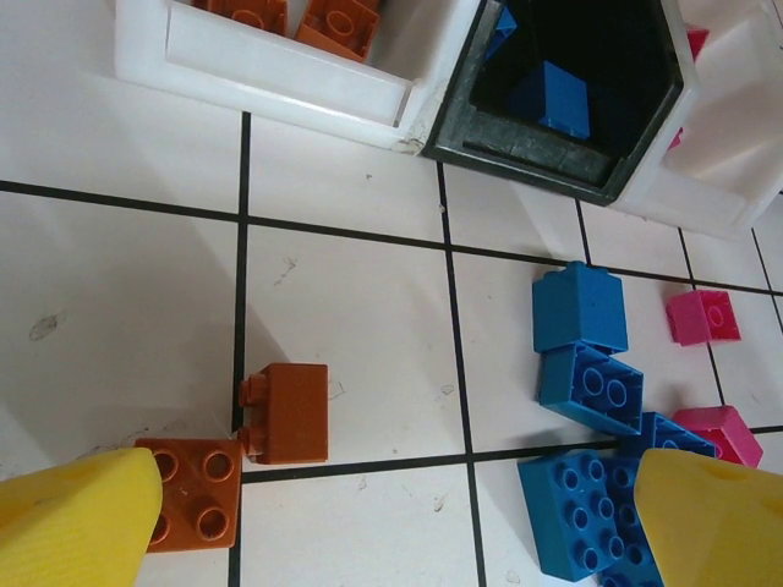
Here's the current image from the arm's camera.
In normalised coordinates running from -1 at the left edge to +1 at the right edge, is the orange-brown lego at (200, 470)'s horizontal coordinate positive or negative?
Negative

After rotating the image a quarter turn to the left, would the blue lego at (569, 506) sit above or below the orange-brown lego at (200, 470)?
Above

